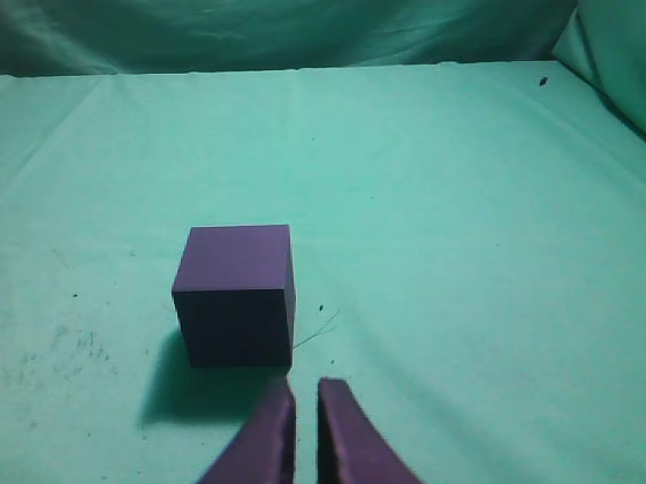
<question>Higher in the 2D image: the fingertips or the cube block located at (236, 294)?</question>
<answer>The cube block located at (236, 294) is higher in the 2D image.</answer>
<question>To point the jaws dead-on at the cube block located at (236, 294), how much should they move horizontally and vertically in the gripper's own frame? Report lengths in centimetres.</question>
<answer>Move the gripper 2.8 cm left and 5.4 cm down.</answer>
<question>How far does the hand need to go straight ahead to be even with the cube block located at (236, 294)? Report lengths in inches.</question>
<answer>5.4 in forward.</answer>
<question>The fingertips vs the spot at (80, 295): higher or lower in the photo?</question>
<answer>In the photo, the fingertips appear lower than the spot at (80, 295).</answer>
